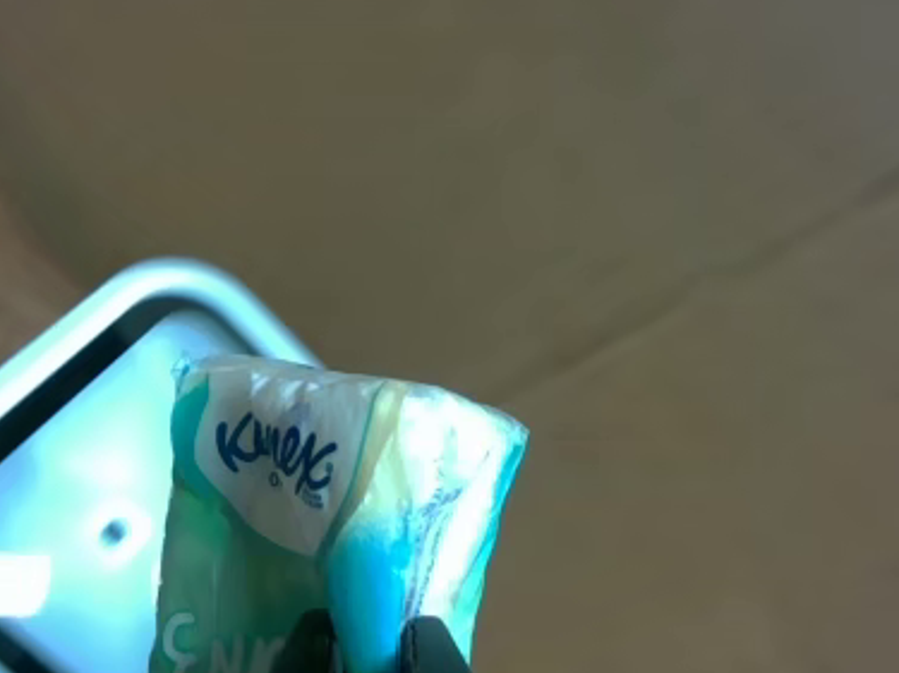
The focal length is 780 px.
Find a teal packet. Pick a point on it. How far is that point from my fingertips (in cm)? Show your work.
Where the fingertips would meet: at (392, 655), depth ≈ 9.5 cm
Teal packet: at (344, 470), depth ≈ 8.8 cm
Forward = object depth - fingertip depth = 8.8 - 9.5 = -0.7 cm
Right of the fingertips ≈ -0.5 cm
Down from the fingertips ≈ -2.3 cm
Distance = √(forward² + right² + down²) = √((-0.7)² + (-0.5)² + (-2.3)²) = 2.5 cm
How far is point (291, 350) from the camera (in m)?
0.189
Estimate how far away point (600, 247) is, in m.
0.210
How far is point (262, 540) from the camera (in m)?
0.093
